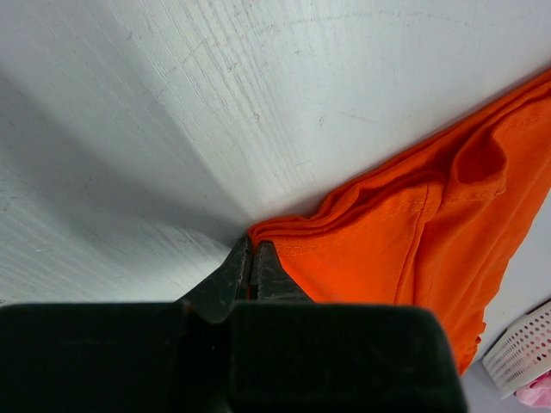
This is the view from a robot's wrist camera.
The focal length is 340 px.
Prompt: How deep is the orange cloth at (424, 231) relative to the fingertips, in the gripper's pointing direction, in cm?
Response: 3.3 cm.

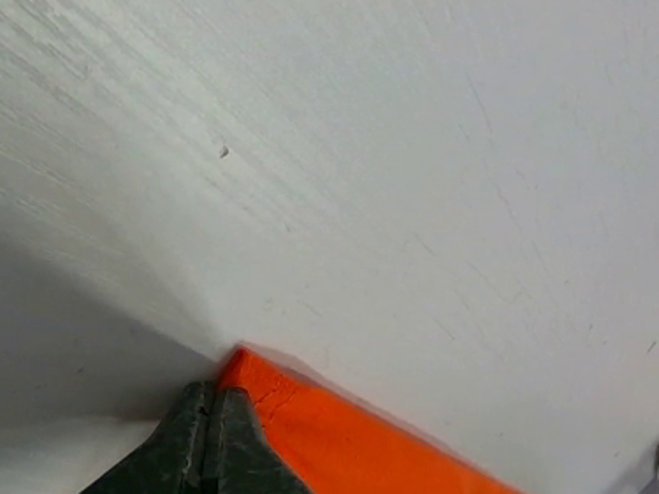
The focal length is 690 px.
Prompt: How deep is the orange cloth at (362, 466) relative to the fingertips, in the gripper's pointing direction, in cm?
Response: 1.9 cm.

